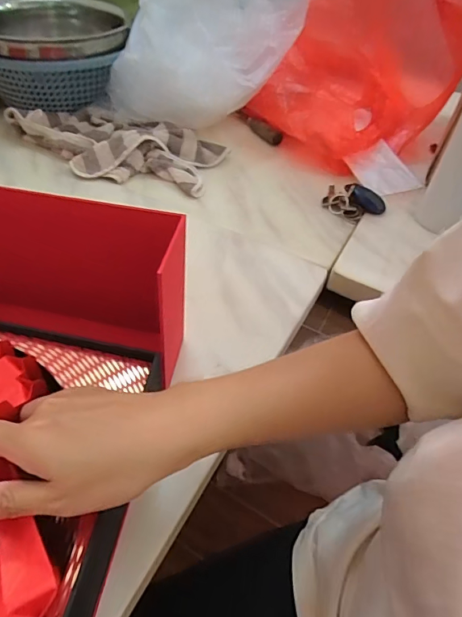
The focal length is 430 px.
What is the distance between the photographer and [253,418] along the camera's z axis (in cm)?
27.0

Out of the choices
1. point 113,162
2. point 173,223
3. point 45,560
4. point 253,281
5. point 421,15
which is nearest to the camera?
point 45,560

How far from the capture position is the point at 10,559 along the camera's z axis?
0.241m

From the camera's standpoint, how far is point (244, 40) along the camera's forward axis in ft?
2.156

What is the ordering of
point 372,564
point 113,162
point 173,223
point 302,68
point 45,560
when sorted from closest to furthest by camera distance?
point 45,560 → point 173,223 → point 372,564 → point 113,162 → point 302,68

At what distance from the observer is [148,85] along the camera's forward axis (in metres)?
0.631

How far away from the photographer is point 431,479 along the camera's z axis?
244mm

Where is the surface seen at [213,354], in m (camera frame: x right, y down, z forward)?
(-0.018, 0.044, 0.424)

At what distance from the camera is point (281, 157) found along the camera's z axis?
2.369ft

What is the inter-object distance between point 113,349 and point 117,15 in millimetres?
741

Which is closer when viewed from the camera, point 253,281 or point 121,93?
point 253,281

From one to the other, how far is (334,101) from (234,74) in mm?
215

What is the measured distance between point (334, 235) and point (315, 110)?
28.2 centimetres

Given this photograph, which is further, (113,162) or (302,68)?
(302,68)

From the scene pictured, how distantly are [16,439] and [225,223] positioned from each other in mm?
408

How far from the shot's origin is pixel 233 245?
1.813 ft

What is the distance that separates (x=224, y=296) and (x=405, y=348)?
0.737 feet

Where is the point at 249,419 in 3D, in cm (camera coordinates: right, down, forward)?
(1.0, 6.7, 26.8)

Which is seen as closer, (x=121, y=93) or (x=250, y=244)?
(x=250, y=244)

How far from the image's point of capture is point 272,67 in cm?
68.0

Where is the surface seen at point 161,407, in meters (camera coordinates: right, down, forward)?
(-0.041, 0.057, 0.252)

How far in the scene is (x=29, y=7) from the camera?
0.727 metres

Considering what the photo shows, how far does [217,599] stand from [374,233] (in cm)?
46.8
